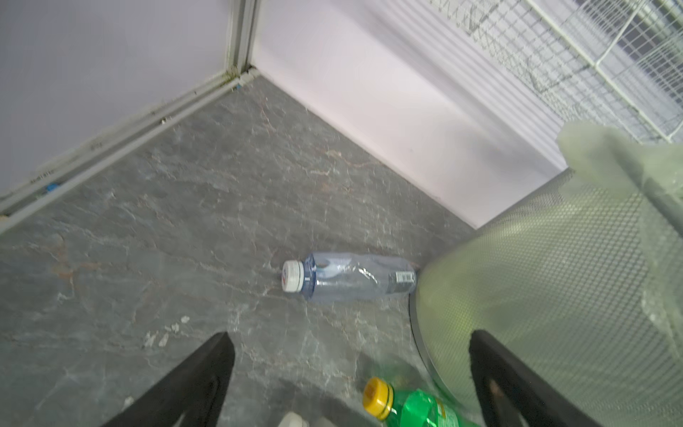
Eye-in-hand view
tool-frame move to the green yellow-capped bottle at x=406, y=408 (inches) = right: 2.6, down: 7.7 and forward: 3.0
the yellow cap at x=378, y=395 lateral side relative to the gripper = right
the yellow cap at x=378, y=395 forward separation from the fingertips along the gripper's pointing direction (inches) = 3.1
